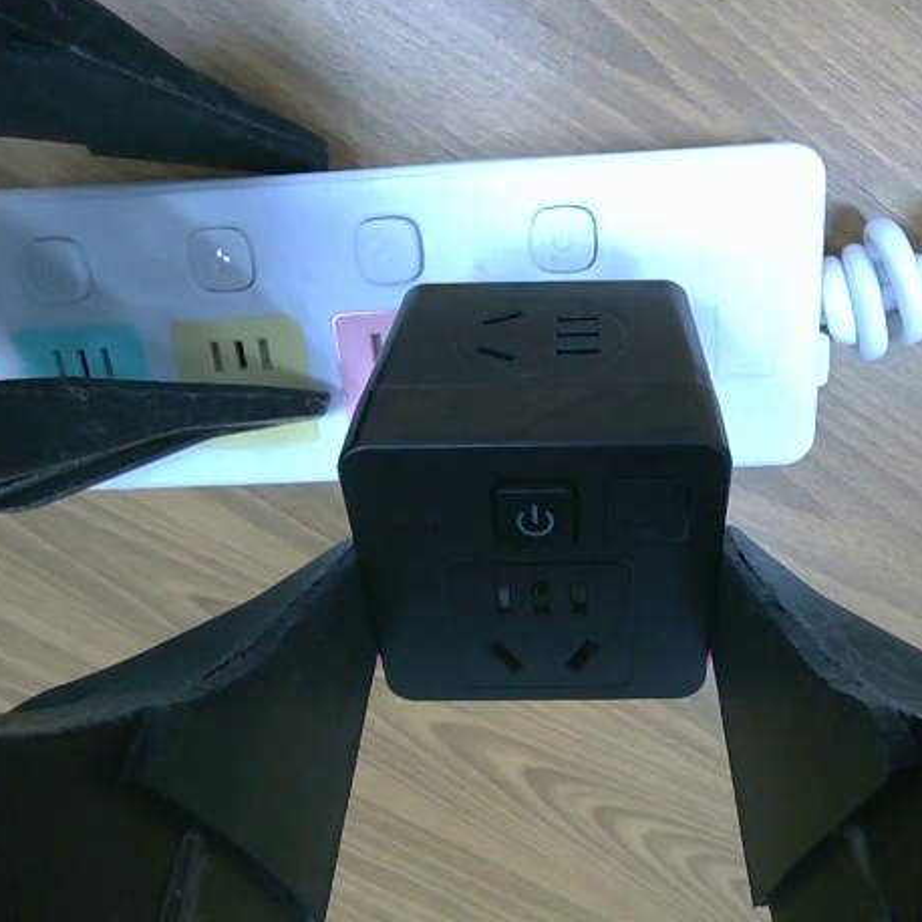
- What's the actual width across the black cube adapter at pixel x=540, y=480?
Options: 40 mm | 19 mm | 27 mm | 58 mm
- 58 mm
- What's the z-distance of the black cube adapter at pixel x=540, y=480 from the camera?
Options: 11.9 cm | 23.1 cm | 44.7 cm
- 11.9 cm
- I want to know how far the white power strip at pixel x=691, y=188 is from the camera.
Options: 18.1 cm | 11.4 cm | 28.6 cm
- 18.1 cm
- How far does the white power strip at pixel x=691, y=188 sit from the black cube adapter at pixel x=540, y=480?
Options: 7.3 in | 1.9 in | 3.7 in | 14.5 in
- 3.7 in
